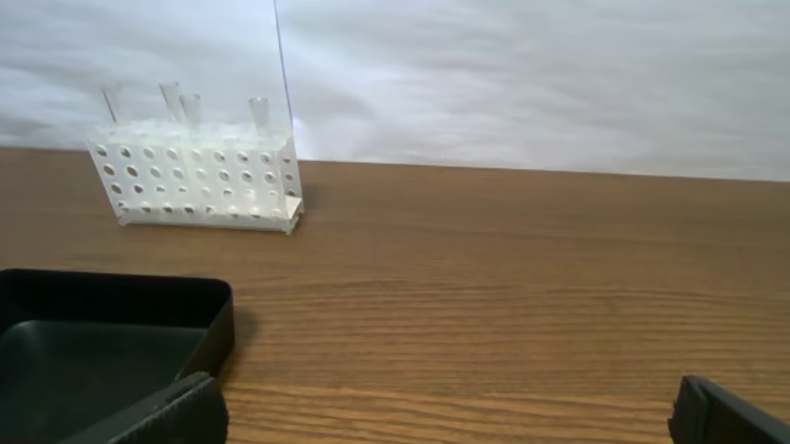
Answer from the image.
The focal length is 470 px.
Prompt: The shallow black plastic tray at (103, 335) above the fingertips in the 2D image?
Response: Yes

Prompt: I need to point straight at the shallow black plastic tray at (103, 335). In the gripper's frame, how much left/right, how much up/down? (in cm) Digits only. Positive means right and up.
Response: [-25.8, -13.6]

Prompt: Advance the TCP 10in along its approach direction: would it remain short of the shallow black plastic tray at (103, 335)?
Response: No

